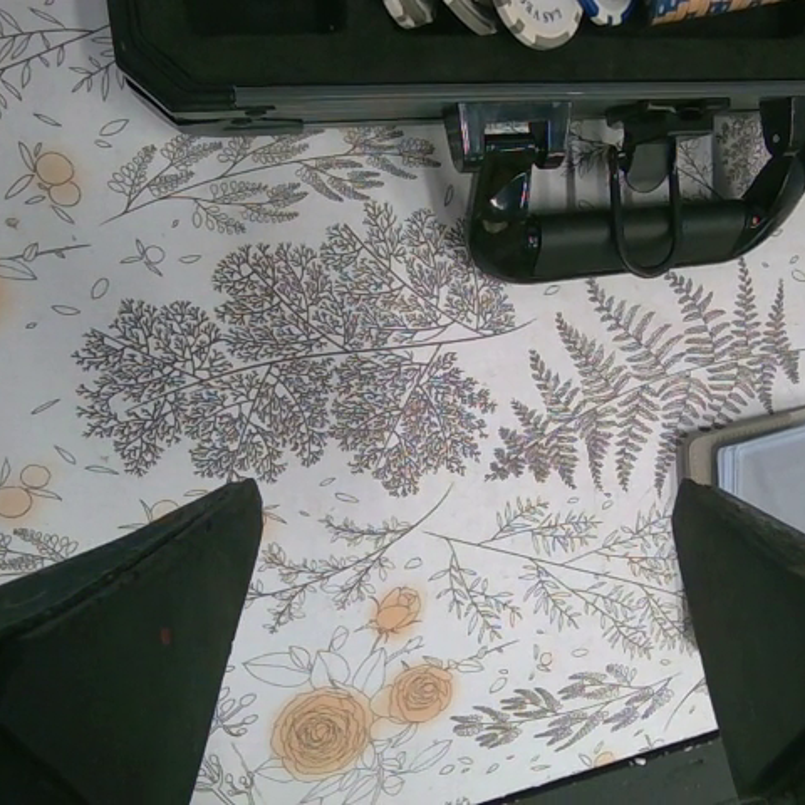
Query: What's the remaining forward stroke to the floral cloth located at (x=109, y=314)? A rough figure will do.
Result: 90 mm
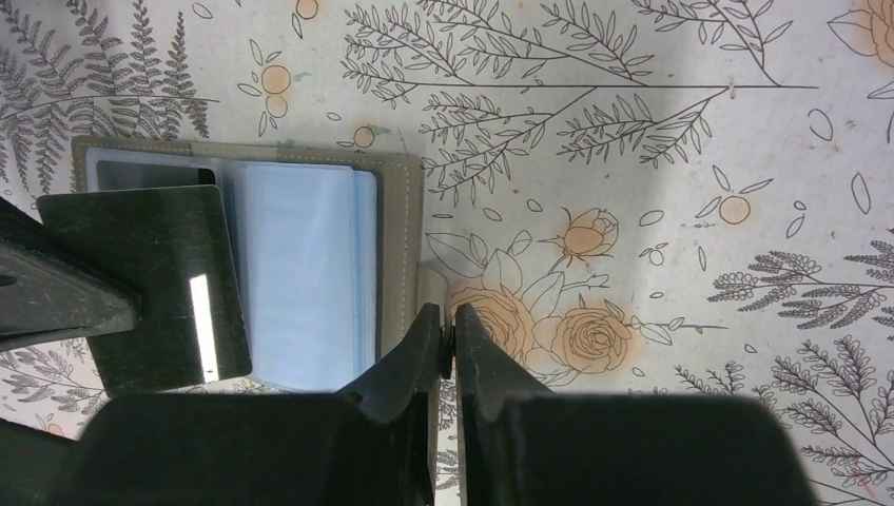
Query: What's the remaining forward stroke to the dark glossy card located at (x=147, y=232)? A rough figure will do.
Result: 30 mm
